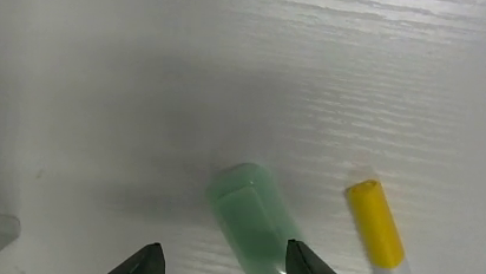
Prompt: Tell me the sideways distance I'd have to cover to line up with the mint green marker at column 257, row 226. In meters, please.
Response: 0.011 meters to the right.

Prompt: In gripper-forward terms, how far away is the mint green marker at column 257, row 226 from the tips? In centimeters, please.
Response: 1.4 centimeters.

